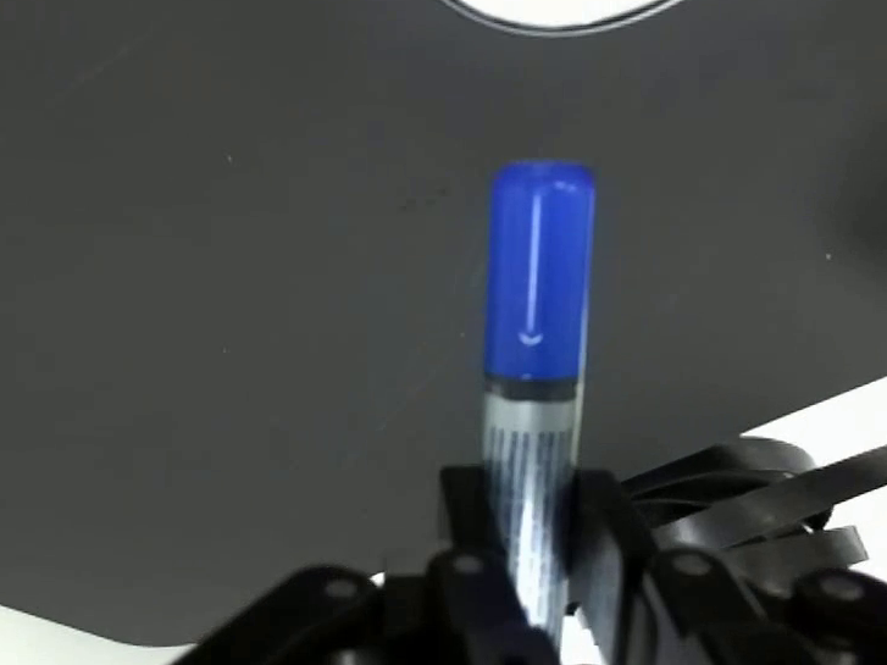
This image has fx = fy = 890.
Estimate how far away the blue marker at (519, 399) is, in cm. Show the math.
Actual size: about 1.6 cm
Endpoints: (485, 397), (580, 403)
Size in pixels = sqrt((580 - 485)^2 + (403 - 397)^2) = 95 px
Depth = focal length * actual size / size in pixels = 890 * 1.6 / 95 = 15.0 cm
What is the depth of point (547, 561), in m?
0.161
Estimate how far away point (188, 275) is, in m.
0.376
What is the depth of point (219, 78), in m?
0.301
